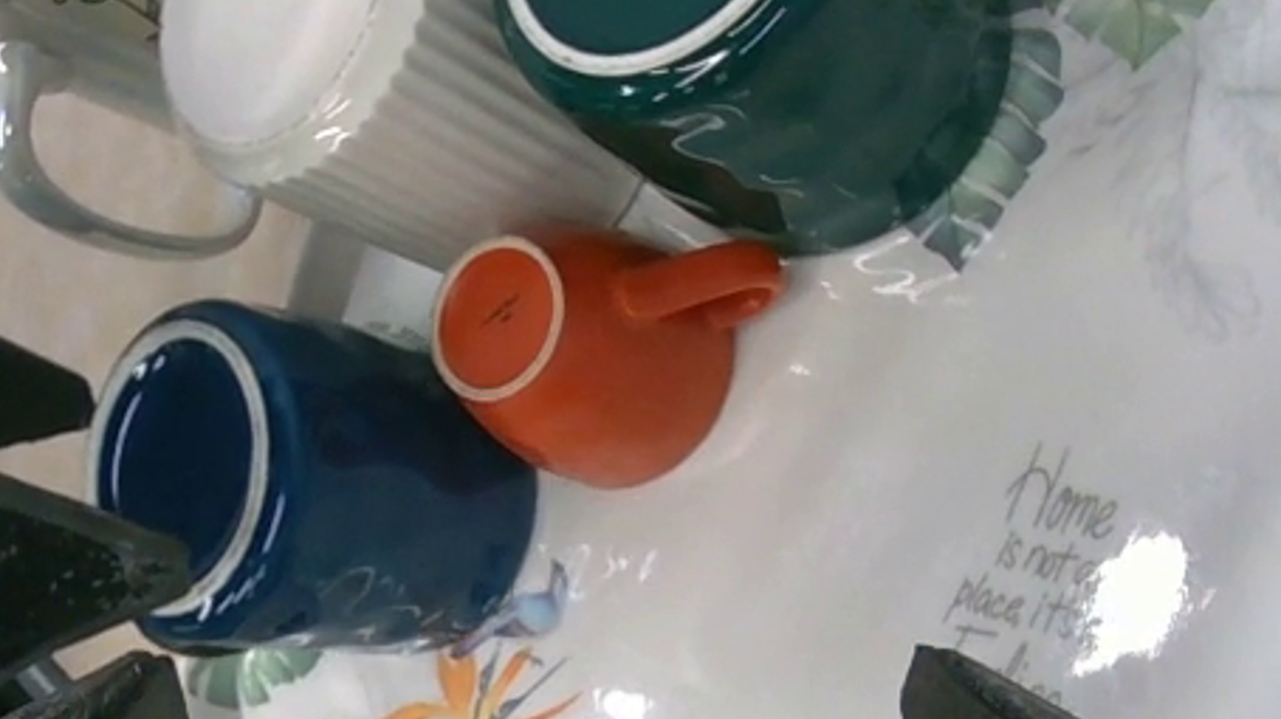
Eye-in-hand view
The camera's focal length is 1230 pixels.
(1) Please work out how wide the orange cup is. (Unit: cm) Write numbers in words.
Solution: seven centimetres
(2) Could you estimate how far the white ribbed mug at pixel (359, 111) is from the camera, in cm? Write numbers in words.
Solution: twenty-five centimetres
